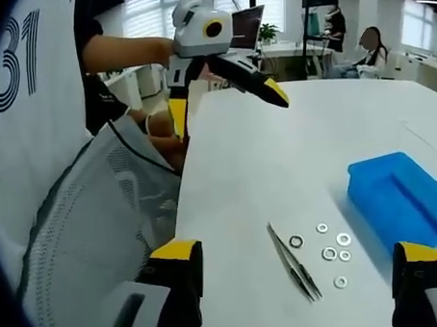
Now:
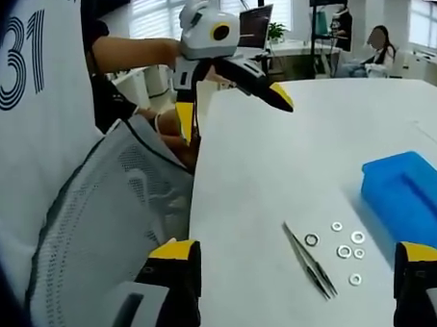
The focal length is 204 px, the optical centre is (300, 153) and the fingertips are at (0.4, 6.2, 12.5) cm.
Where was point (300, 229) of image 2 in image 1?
[285, 230]
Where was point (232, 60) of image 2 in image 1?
[226, 57]
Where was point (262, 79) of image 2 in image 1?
[256, 75]
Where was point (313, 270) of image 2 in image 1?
[297, 272]
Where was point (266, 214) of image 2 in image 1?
[253, 215]
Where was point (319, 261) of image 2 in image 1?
[303, 263]
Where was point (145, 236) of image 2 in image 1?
[135, 237]
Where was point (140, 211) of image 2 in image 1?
[129, 212]
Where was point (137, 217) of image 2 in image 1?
[126, 218]
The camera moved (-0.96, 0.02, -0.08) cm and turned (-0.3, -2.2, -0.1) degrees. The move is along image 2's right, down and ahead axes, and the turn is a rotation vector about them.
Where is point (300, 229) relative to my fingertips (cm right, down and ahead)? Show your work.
Match in image 1: (285, 230)
Lens distortion: small
Without the rotation = (285, 230) rotated by (0.3, 2.2, 0.1) degrees = (293, 229)
Shift in x = 293 - 300 = -7 px, too small to triangulate
Estimated depth ≈ 26.2 cm
Right of the camera ≈ 0.0 cm
Down from the camera ≈ 10.2 cm
From the fingertips = (right, down, depth) - fingertips = (0.0, 10.2, 26.2) - (0.4, 6.2, 12.5) = (-0.4, 4.0, 13.7) cm
Between the fingers? no
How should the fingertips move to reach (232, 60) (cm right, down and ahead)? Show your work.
Match in image 1: (226, 57)
Lens distortion: too large to triangulate
Estimated depth ≈ 25.9 cm
Right of the camera ≈ -9.8 cm
Down from the camera ≈ -13.5 cm
From the fingertips = (right, down, depth) - fingertips = (-9.8, -13.5, 25.9) - (0.4, 6.2, 12.5) = (-10.2, -19.7, 13.4) cm
Between the fingers? no
